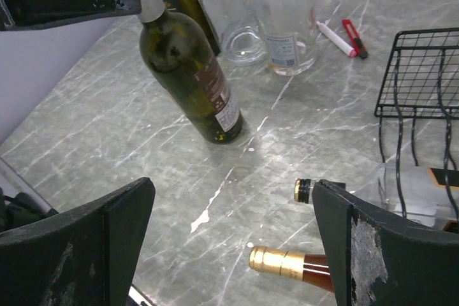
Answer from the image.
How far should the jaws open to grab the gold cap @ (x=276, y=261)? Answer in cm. 2.5 cm
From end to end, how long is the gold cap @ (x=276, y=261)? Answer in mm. 60 mm
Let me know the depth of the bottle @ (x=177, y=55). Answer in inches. 11.3 in
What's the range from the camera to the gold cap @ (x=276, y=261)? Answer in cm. 30.4 cm
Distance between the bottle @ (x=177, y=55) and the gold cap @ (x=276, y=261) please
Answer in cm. 24.6 cm
